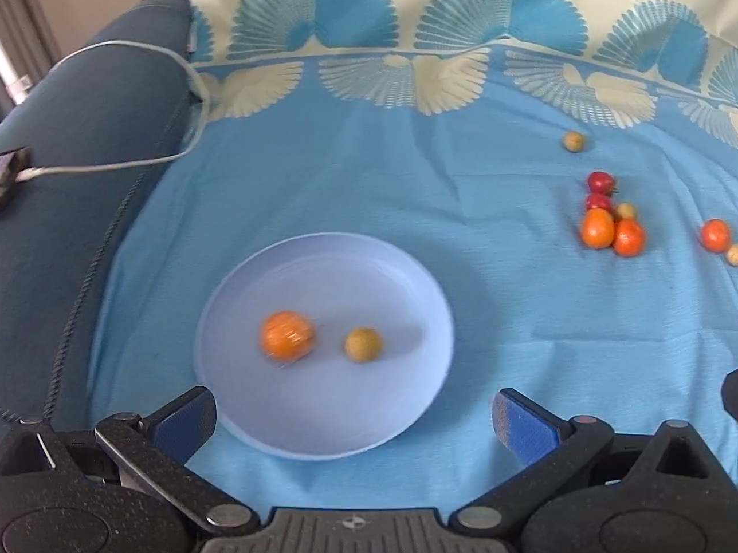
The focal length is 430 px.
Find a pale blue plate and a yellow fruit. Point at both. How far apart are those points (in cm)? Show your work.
Pale blue plate: at (322, 406), depth ≈ 30.5 cm
Yellow fruit: at (364, 344), depth ≈ 31.4 cm
Difference across the image ≈ 5.4 cm
Depth difference = 31.4 − 30.5 = 0.9 cm
Straight-line distance = √(difference across the image² + depth difference²) = √(5.4² + 0.9²) = 5.5 cm
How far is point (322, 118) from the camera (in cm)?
51.9
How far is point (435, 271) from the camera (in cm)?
37.6
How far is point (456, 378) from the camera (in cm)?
31.2
